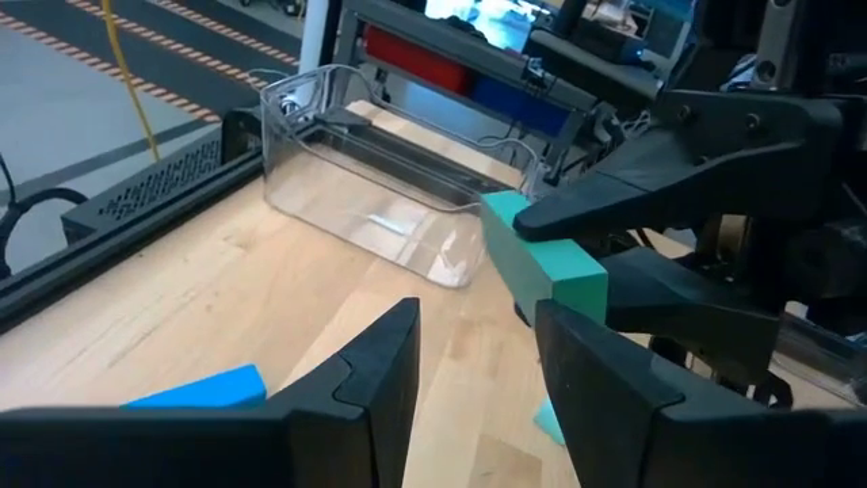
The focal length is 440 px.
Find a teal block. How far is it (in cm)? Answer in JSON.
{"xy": [549, 270], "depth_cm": 11.0}
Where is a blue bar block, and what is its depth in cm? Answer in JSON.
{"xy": [233, 388], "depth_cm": 26.9}
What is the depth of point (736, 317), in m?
0.135
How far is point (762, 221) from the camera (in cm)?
14.2
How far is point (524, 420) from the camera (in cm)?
33.7
